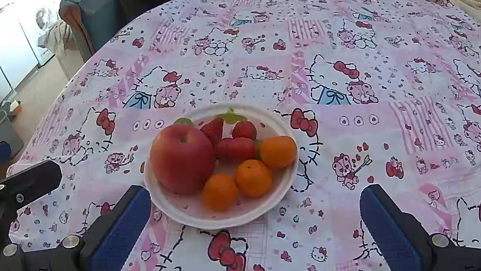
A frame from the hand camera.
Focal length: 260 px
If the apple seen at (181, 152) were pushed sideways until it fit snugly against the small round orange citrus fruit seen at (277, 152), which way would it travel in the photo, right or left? Right.
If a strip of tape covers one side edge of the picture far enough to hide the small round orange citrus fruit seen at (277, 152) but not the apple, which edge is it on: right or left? Right.
